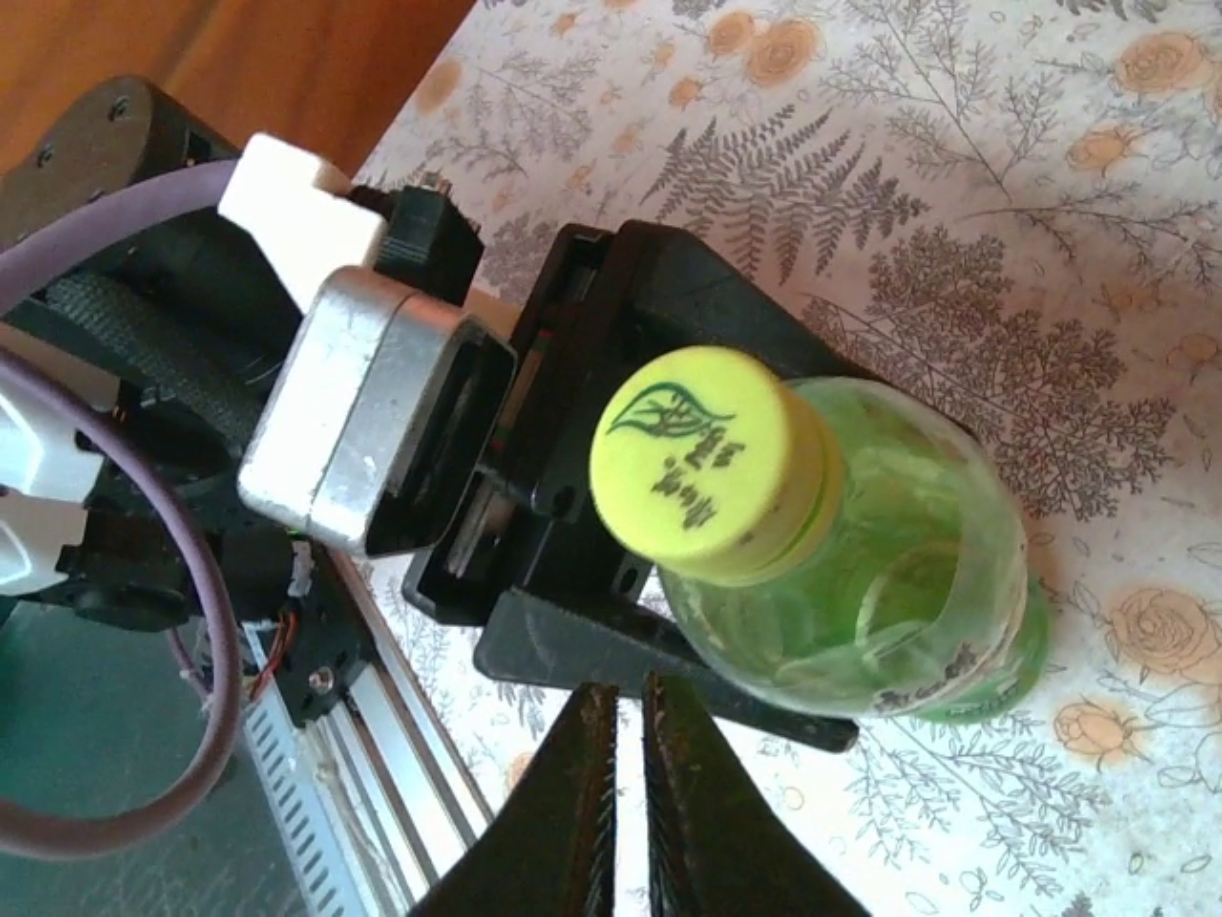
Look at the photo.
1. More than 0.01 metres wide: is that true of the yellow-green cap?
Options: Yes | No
Yes
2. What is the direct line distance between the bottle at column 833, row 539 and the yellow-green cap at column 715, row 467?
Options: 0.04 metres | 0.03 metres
0.03 metres
